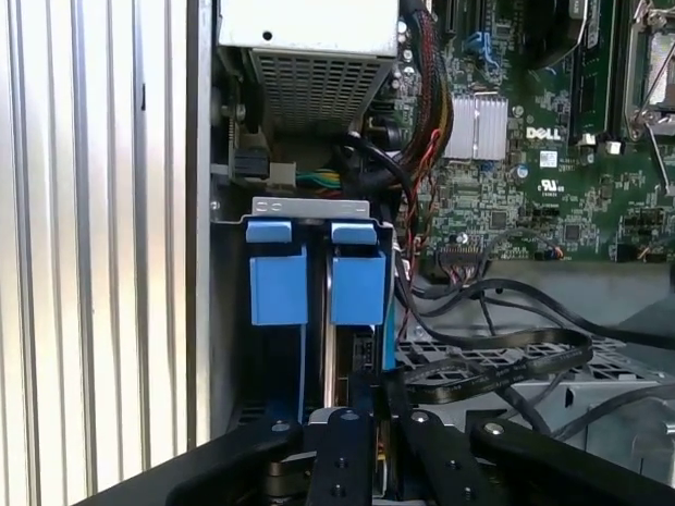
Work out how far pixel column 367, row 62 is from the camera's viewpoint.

15.7 centimetres

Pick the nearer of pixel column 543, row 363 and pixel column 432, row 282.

pixel column 543, row 363

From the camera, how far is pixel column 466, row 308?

32.3 centimetres

